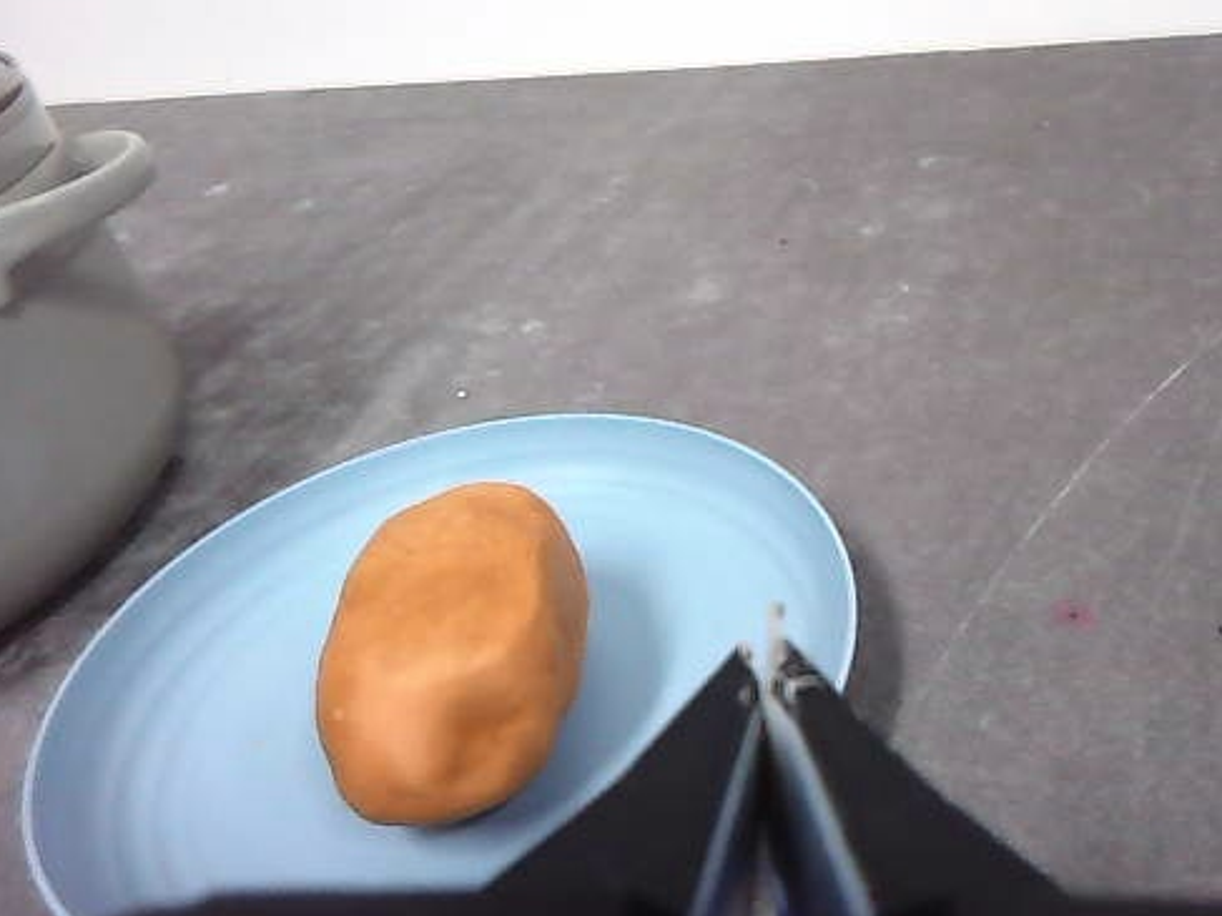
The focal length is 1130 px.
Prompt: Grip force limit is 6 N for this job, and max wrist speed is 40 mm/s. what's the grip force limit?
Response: 6 N

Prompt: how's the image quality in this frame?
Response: It's bright and usable but a bit soft, with the gripper fingers blurry.

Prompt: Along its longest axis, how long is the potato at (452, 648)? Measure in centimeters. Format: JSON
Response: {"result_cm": 8.1}

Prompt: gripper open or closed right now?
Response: It looks closed or very nearly closed, with the fingertips almost touching.

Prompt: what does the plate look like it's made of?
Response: It looks like plastic.

